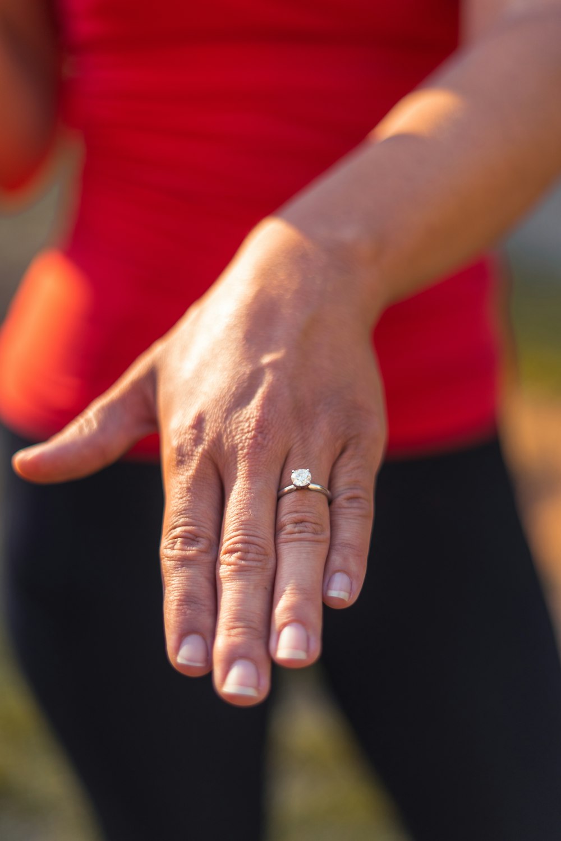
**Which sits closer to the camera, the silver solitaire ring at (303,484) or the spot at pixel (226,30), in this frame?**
The silver solitaire ring at (303,484)

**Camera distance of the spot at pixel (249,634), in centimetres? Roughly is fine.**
~47 cm

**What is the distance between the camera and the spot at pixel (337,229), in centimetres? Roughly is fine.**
~52 cm

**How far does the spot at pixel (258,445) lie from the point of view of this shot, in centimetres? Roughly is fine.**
~49 cm

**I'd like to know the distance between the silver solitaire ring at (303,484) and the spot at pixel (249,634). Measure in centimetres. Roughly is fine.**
~6 cm

